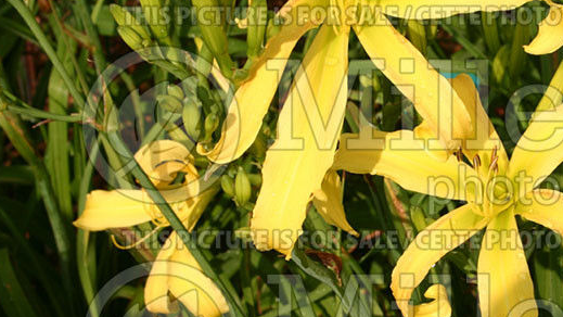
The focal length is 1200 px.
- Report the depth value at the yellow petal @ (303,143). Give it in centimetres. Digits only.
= 56.5
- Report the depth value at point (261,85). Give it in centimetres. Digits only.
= 56.4
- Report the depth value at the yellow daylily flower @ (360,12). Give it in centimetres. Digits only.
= 60.3
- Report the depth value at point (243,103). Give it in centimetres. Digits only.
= 55.9
